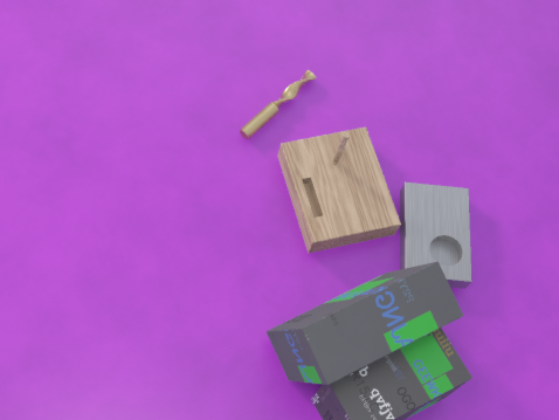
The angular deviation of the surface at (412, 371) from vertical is 90 deg.
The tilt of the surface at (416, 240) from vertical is 90 deg.
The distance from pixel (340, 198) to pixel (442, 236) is 0.079 m.
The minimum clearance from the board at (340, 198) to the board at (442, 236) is 0.004 m.
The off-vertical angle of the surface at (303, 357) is 0 deg.
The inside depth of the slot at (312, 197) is 0.009 m.
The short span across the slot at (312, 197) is 0.007 m.
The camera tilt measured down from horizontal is 64 deg.
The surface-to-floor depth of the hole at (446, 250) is 0.010 m.
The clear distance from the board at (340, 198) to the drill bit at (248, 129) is 0.023 m.
